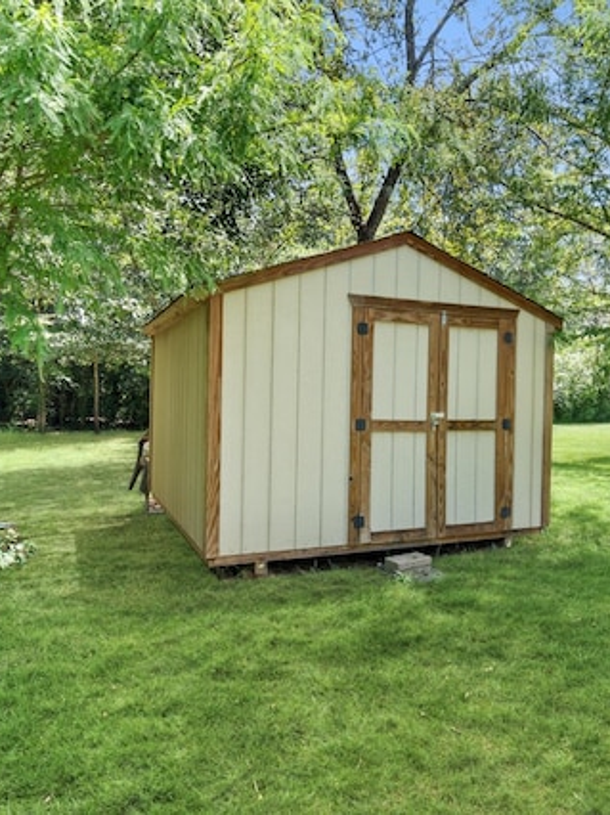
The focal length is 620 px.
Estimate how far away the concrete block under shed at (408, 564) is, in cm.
433.2
